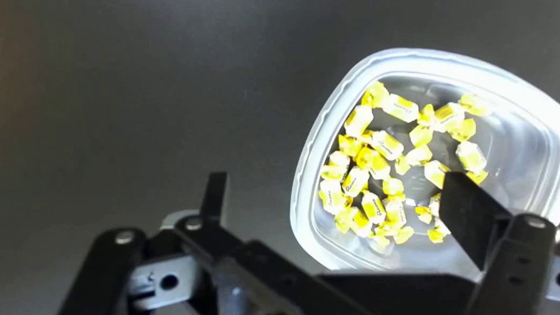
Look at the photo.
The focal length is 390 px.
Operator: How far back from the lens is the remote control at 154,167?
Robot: There isn't a remote control in this view.
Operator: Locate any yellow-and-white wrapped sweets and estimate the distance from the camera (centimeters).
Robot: 373,163, 29.7 cm
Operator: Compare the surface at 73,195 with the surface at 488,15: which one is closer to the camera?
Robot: the surface at 488,15
